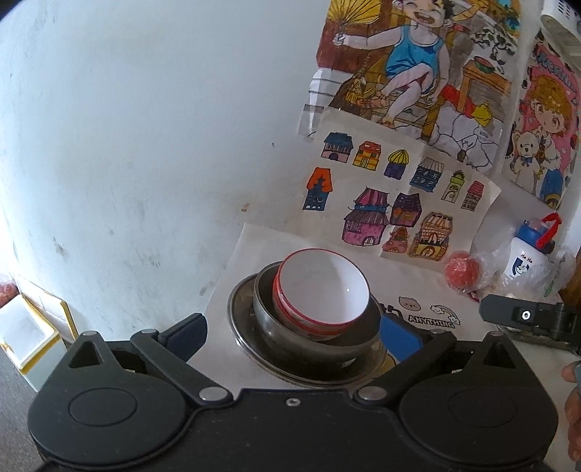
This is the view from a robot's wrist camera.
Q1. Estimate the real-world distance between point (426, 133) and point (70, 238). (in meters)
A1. about 0.844 m

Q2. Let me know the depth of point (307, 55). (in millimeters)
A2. about 351 mm

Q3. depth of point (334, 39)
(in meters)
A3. about 0.329 m

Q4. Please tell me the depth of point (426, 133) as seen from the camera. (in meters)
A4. about 0.392 m

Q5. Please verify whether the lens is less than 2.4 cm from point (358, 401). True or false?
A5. false

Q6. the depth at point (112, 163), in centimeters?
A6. about 44.8 cm

